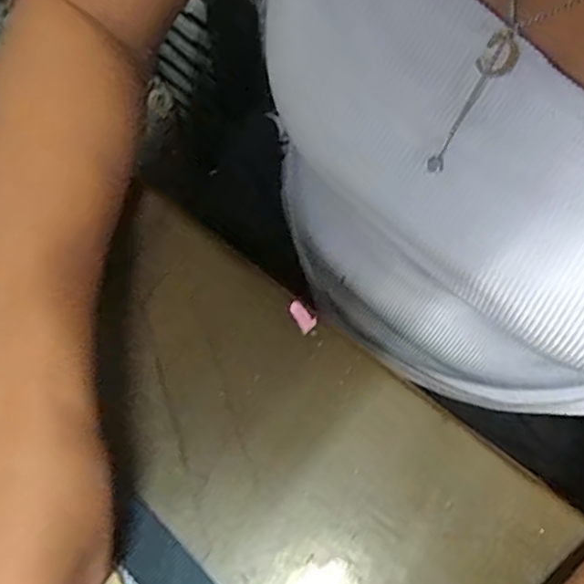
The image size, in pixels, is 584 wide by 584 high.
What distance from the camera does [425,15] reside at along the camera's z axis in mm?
206

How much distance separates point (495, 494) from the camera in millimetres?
284

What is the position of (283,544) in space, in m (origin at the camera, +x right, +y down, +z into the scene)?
(-0.004, 0.116, 0.278)

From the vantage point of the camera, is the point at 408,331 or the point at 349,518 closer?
the point at 349,518

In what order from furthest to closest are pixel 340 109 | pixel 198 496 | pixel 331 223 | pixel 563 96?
pixel 331 223 > pixel 198 496 > pixel 340 109 > pixel 563 96

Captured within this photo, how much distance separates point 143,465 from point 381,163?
0.575 feet

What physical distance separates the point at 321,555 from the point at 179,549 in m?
0.07

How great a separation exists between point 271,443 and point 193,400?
0.04 meters

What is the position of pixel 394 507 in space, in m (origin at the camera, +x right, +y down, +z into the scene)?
(0.048, 0.102, 0.285)

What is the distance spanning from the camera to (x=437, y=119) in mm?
222

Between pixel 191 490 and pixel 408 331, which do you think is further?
pixel 408 331

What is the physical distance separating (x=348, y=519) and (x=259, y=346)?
9.4 cm

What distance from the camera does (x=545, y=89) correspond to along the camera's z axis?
7.72 inches

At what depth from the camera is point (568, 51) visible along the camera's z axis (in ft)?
0.61

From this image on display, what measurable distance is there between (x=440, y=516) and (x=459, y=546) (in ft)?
0.05

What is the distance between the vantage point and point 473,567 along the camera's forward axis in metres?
0.27

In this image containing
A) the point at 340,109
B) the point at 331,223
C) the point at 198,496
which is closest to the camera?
the point at 340,109

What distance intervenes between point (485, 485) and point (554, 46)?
7.57 inches

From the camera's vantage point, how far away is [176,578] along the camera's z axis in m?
0.27

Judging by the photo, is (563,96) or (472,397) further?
(472,397)

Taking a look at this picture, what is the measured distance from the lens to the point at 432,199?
24.2cm

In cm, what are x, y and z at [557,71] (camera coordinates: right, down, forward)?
(8.2, -6.8, 19.2)

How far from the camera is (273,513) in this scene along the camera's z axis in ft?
0.93
